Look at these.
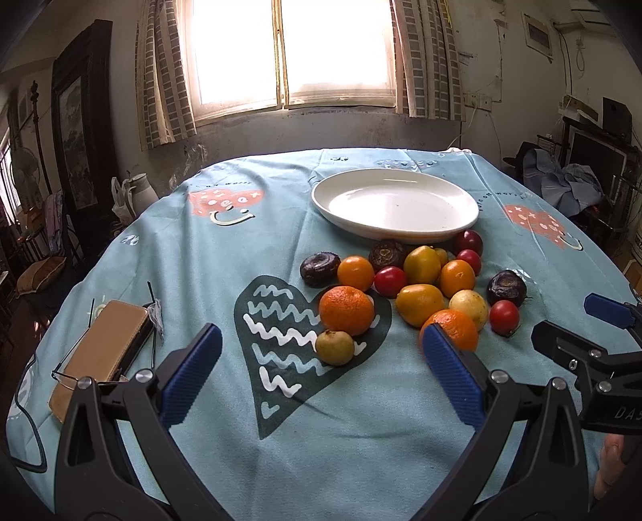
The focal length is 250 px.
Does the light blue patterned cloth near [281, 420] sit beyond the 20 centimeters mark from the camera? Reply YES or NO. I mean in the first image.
NO

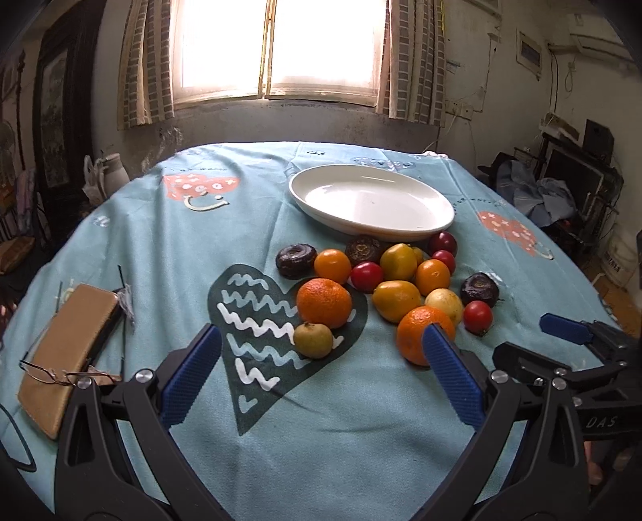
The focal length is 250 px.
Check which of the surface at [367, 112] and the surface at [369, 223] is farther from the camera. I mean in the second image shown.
the surface at [367, 112]

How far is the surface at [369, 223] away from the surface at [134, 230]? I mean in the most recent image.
32.1 centimeters

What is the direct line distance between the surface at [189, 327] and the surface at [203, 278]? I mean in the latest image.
6.0 centimeters

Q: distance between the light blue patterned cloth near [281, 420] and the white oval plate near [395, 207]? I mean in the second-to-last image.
33.5 centimeters

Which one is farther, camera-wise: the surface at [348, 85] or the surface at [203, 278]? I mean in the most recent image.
the surface at [348, 85]

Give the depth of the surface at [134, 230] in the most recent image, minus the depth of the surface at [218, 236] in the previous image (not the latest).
-7.3 centimeters

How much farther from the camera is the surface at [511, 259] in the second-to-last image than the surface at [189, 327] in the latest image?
6.9 centimeters

